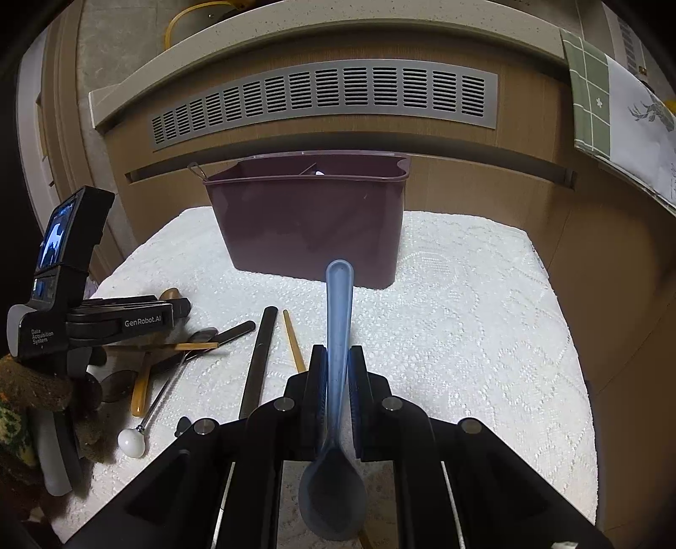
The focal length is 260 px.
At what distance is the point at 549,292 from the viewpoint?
205 mm

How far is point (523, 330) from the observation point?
17.8 centimetres

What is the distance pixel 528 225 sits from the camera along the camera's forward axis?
304mm

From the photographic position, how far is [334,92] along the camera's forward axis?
267 millimetres

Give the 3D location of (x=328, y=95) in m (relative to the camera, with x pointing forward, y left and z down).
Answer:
(0.271, 0.010, -0.248)

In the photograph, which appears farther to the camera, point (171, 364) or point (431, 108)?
point (431, 108)

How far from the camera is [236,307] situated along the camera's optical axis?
0.747 ft

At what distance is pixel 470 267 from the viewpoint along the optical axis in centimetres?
24.7

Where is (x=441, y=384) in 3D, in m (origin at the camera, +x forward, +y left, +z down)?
(0.157, -0.071, 0.066)

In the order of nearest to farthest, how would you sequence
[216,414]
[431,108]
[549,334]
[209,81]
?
1. [216,414]
2. [549,334]
3. [431,108]
4. [209,81]

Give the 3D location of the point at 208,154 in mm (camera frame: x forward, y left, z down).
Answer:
(367, 219, -227)

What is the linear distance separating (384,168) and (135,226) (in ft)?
2.103

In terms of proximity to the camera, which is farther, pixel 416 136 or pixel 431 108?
pixel 416 136

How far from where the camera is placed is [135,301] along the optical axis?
155mm

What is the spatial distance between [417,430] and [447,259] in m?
0.231

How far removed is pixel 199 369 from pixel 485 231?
0.355 m

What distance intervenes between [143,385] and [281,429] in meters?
0.164

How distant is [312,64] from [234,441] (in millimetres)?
380

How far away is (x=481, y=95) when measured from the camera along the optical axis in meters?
0.218

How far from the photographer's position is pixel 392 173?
225mm

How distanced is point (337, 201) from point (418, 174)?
0.626 ft

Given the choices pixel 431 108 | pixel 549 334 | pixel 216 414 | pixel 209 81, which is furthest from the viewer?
pixel 209 81

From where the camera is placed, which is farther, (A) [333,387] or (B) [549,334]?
(B) [549,334]
